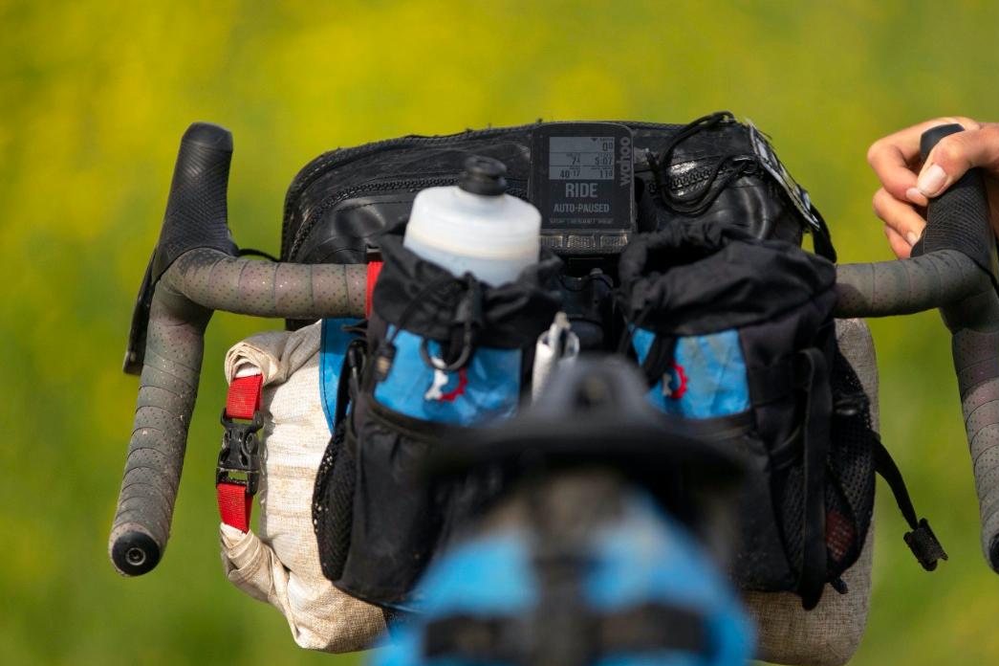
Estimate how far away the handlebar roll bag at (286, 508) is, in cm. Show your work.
Endpoints: (255, 334), (327, 653)
Physical size ≈ 19.4 cm
Size in pixels = √((327 − 255)² + (653 − 334)²) = 327 px
Focal length ≈ 9930 px
Distance from the camera = focal length × physical size ÷ size in pixels = 9930 × 19.4 ÷ 327 = 589.1 cm
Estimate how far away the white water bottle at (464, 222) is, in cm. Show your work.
Endpoints: (407, 222), (541, 222)
Physical size ≈ 7.6 cm
Size in pixels = 541 − 407 = 134 px
Distance from the camera = focal length × physical size ÷ size in pixels = 9930 × 7.6 ÷ 134 = 563.2 cm
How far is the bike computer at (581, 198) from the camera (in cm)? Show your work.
Endpoints: (583, 122), (583, 258)
Physical size ≈ 8.0 cm
Size in pixels = 258 − 122 = 136 px
Distance from the camera = focal length × physical size ÷ size in pixels = 9930 × 8.0 ÷ 136 = 584.1 cm
